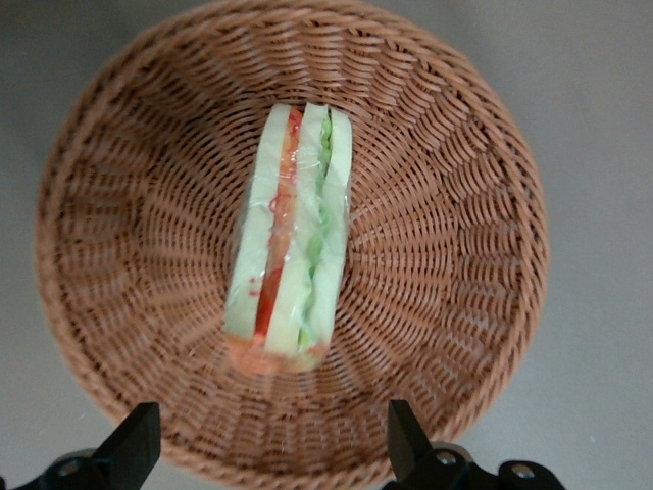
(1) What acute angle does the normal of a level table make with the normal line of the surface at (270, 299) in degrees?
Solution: 14
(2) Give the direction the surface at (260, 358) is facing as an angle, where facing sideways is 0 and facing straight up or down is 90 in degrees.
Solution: 61
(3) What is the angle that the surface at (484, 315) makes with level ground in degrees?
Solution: 57
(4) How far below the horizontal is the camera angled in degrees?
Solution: 81
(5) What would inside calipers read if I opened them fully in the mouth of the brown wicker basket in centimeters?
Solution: 27
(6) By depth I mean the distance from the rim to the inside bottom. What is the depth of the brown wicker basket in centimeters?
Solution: 4
